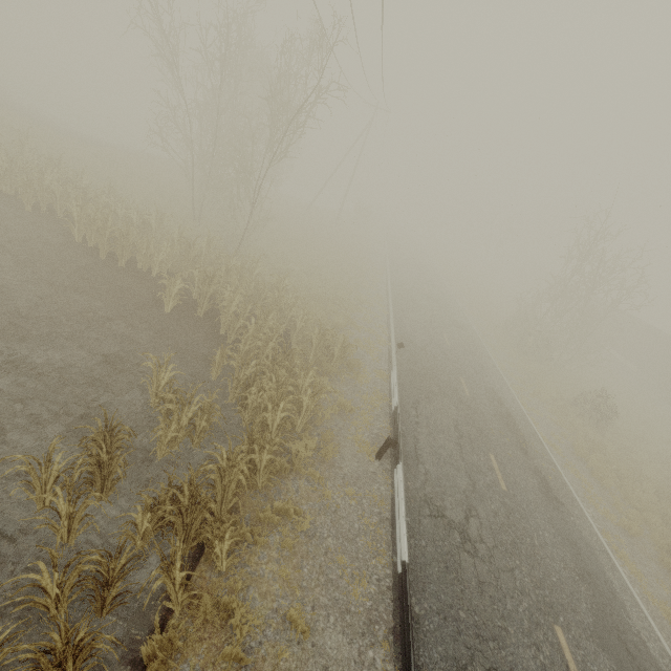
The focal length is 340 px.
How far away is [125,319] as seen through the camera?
10.5 metres

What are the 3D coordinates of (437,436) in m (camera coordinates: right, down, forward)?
(3.50, 3.46, 11.48)

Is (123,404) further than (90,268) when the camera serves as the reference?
No

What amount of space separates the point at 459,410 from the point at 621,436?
39.9ft

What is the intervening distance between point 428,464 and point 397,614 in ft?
14.2

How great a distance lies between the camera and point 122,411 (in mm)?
7871

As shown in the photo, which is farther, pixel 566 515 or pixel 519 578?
pixel 566 515

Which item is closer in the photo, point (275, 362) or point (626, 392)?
point (275, 362)

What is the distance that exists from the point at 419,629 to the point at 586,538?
294 inches

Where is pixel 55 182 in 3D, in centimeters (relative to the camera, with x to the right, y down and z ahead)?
(-1123, -611, 1343)

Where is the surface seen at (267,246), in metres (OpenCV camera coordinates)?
(-4.36, -5.71, 21.62)

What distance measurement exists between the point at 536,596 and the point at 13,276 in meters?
16.4

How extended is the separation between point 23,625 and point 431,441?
9.89 meters

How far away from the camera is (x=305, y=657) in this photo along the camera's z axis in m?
5.32

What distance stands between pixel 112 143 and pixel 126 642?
34.8 m

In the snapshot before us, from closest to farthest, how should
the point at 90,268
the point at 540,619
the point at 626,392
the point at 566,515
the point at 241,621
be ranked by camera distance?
the point at 241,621 → the point at 540,619 → the point at 566,515 → the point at 90,268 → the point at 626,392

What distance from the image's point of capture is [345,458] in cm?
920

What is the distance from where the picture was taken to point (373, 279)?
25.2 metres

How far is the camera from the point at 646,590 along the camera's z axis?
970 centimetres

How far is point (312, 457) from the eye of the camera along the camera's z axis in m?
8.75

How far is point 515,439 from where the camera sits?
13547mm

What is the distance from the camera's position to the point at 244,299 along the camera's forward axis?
13.7m

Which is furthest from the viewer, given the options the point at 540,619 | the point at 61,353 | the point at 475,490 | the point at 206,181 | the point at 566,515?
the point at 206,181
